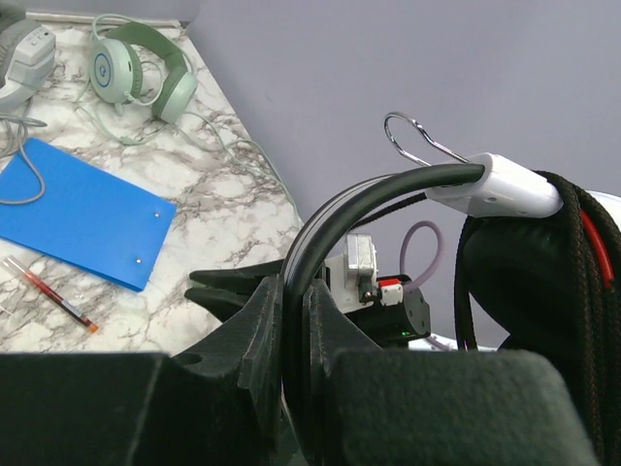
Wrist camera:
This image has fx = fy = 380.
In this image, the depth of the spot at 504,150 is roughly 26.1 in.
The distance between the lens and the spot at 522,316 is 7.0 in.
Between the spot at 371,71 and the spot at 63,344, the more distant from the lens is the spot at 371,71.
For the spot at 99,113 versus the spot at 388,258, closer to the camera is the spot at 99,113.
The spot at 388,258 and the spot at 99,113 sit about 25.0 in from each other.
